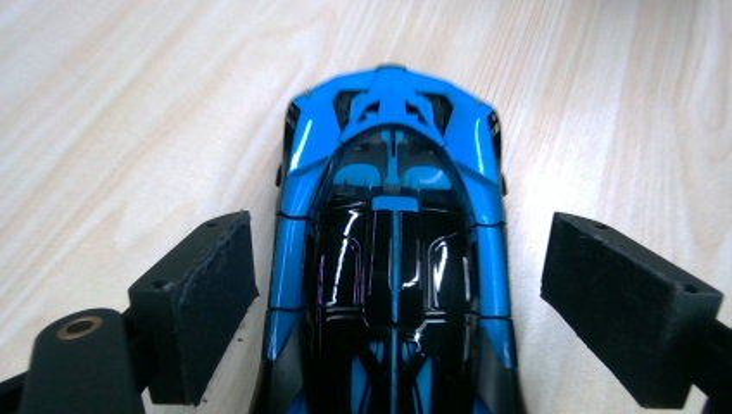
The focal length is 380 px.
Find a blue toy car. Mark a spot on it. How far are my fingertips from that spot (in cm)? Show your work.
Where the fingertips would meet: pixel (398, 231), depth ≈ 11.4 cm
Blue toy car: pixel (389, 332), depth ≈ 8.3 cm
Forward = object depth - fingertip depth = 8.3 - 11.4 = -3.1 cm
Right of the fingertips ≈ -0.4 cm
Down from the fingertips ≈ 2.0 cm
Distance = sqrt(forward^2 + right^2 + down^2) = sqrt((-3.1)^2 + (-0.4)^2 + 2.0^2) = 3.7 cm
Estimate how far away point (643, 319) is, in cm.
6.7
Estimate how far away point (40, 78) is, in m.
0.15
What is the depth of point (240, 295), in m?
0.09
